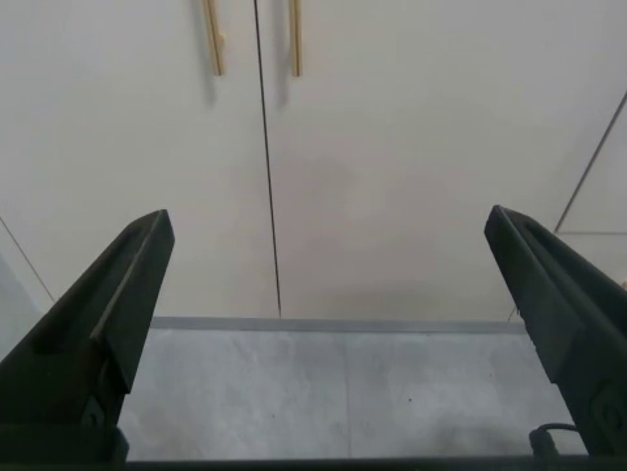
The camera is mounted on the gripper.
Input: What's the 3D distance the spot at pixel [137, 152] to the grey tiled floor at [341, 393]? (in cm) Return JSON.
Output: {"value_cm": 53.2}
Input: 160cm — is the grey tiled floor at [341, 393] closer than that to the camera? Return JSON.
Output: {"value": true}
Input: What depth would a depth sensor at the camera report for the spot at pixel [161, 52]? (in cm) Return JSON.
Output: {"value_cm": 44.0}
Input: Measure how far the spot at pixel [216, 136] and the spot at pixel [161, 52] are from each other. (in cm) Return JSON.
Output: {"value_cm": 10.8}
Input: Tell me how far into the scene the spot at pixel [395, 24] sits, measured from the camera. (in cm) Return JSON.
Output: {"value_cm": 42.3}
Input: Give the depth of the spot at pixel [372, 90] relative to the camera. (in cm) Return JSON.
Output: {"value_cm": 47.1}
